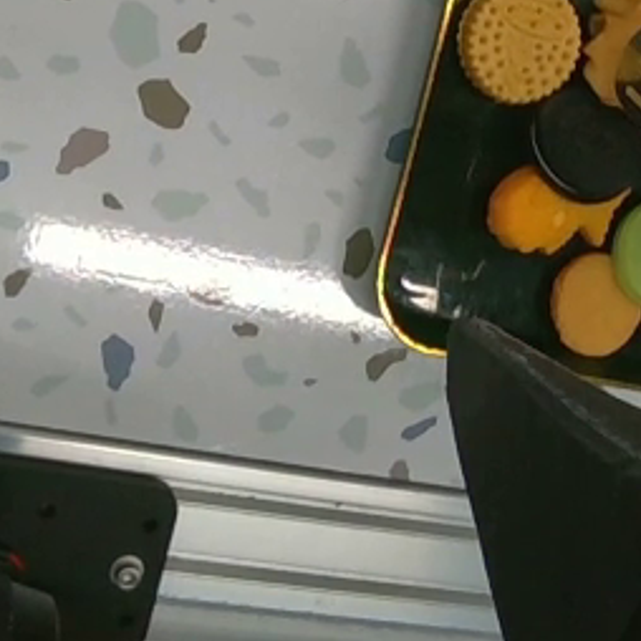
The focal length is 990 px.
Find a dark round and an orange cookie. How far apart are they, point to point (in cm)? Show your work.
Dark round: at (591, 152), depth ≈ 37.0 cm
Orange cookie: at (518, 26), depth ≈ 37.0 cm
Difference across the image ≈ 5.5 cm
Depth difference = 37.0 − 37.0 = 0.0 cm
Total distance = √(difference across the image² + depth difference²) = √(5.5² + 0.0²) = 5.5 cm
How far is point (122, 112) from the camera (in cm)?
36.0
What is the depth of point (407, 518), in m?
0.409
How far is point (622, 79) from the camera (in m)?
0.363
